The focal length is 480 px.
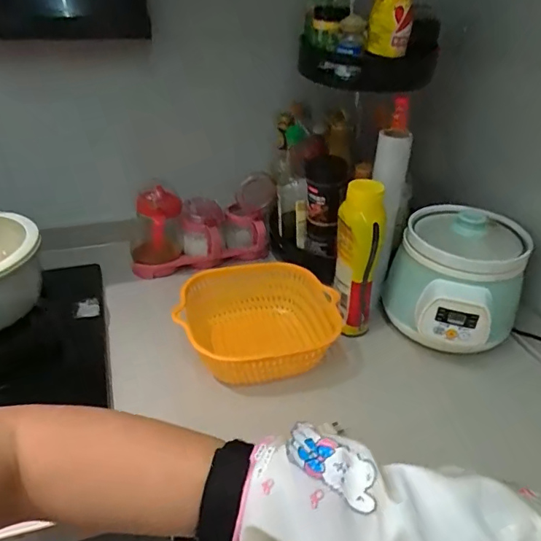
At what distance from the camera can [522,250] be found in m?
0.701

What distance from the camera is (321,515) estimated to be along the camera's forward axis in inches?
10.14

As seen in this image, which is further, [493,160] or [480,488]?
[493,160]

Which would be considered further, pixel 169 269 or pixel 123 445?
pixel 169 269

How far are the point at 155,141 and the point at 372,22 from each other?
65.4cm

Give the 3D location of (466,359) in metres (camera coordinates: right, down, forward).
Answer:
(0.301, 0.137, 0.741)

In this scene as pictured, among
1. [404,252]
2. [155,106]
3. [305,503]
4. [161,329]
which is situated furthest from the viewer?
[155,106]

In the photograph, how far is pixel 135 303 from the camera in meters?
0.906

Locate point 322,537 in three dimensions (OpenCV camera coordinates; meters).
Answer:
(0.027, 0.138, 0.250)

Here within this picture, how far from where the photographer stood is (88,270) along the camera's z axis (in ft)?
2.942

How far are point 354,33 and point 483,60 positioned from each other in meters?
0.303

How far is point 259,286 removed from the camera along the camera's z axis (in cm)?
82.7

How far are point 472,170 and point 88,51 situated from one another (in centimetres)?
76.5

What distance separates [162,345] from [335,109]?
20.77 inches

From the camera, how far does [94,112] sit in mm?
962

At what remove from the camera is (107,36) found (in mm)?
674

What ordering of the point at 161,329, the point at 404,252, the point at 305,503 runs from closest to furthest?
1. the point at 305,503
2. the point at 404,252
3. the point at 161,329

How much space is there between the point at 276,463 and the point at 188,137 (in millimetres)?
1119

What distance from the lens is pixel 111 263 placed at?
103.5cm

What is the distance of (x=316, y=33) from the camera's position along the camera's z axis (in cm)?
76.1

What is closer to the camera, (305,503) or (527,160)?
(305,503)

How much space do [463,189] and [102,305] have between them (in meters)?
0.770

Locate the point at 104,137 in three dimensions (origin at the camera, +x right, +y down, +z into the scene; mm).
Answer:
(-362, -290, 1046)
